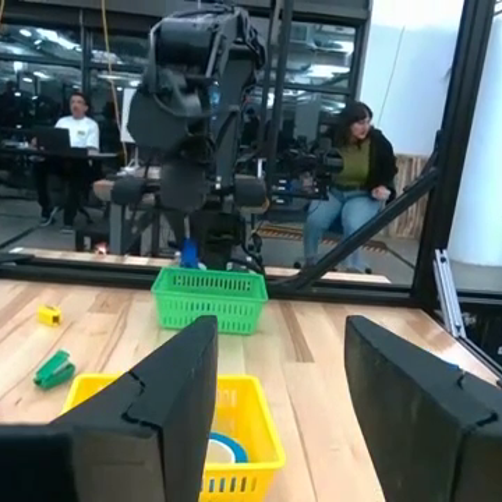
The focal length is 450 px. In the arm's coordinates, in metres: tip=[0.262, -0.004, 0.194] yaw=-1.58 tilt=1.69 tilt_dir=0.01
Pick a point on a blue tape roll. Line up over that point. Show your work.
Blue tape roll: pixel (232, 446)
Where the gripper would land: below the picture
Gap right in the picture ≈ -0.004 m
Gap up in the picture ≈ 0.205 m
Picture right, in the arm's axes = (cos(yaw), sin(yaw)) = (cos(-1.58), sin(-1.58)) = (-0.009, -1.000)
Picture up, in the arm's axes = (-sin(yaw), cos(yaw)) = (1.000, -0.009)
Move = gap right × picture right + gap up × picture up = -0.004 × (-0.009, -1.000) + 0.205 × (1.000, -0.009) = (0.205, 0.002) m
New position = tip + move = (0.262, -0.004) + (0.205, 0.002) = (0.467, -0.002) m
Length of the move = √(0.205² + 0.002²) = 0.205 m
Lined up before moving (within 0.02 m)? 0.205 ≥ 0.02, so no
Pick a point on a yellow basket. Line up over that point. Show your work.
Yellow basket: pixel (234, 481)
Where the gripper would land: below the picture
Gap right in the picture ≈ -0.001 m
Gap up in the picture ≈ 0.150 m
Picture right, in the arm's axes = (cos(yaw), sin(yaw)) = (cos(-1.58), sin(-1.58)) = (-0.009, -1.000)
Picture up, in the arm's axes = (-sin(yaw), cos(yaw)) = (1.000, -0.009)
Move = gap right × picture right + gap up × picture up = -0.001 × (-0.009, -1.000) + 0.150 × (1.000, -0.009) = (0.150, 0.000) m
New position = tip + move = (0.262, -0.004) + (0.150, 0.000) = (0.412, -0.004) m
Length of the move = √(0.150² + 0.000²) = 0.150 m
Lined up before moving (within 0.02 m)? 0.150 ≥ 0.02, so no
